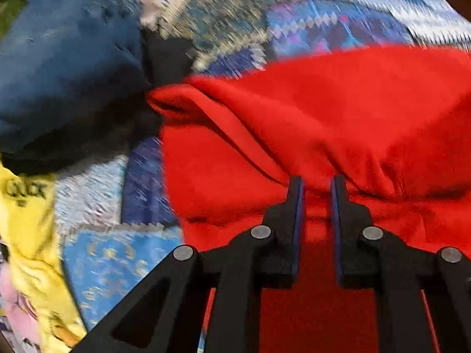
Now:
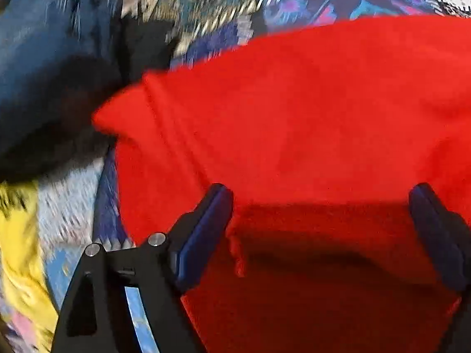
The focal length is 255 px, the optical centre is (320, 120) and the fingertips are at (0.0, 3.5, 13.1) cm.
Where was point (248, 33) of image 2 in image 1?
[260, 59]
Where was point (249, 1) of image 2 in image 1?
[260, 30]
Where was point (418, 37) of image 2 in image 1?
[393, 63]
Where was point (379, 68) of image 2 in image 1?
[364, 85]
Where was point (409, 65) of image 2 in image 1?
[385, 84]
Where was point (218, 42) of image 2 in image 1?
[236, 63]
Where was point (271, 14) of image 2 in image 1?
[279, 45]
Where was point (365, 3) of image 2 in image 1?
[352, 38]
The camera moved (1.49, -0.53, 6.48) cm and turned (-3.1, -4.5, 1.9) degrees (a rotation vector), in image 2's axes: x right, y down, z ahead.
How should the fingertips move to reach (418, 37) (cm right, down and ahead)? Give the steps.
Match in image 1: (393, 63)
Lens distortion: too large to triangulate
Estimated depth ≈ 16.6 cm
Right of the camera ≈ 7.0 cm
Down from the camera ≈ -6.0 cm
Offset = (right, down, depth) - fingertips = (7.0, -6.0, 16.6) - (0.0, 3.5, 13.1) = (7.0, -9.5, 3.5) cm
Between the fingers? no
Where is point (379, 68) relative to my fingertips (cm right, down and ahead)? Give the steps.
Match in image 1: (364, 85)
Lens distortion: small
Without the rotation = (364, 85) rotated by (3.1, 4.5, -1.9) degrees = (384, 68)
Shift in x = 384 - 379 = 5 px, too small to triangulate
Estimated depth ≈ 15.2 cm
Right of the camera = (x - centre x) × depth / focal length = (379 - 320) × 15.2 / 255 = 3.5 cm
Down from the camera = (y - centre y) × depth / focal length = (68 - 120) × 15.2 / 255 = -3.1 cm
Offset = (right, down, depth) - fingertips = (3.5, -3.1, 15.2) - (0.0, 3.5, 13.1) = (3.5, -6.6, 2.1) cm
Between the fingers? no
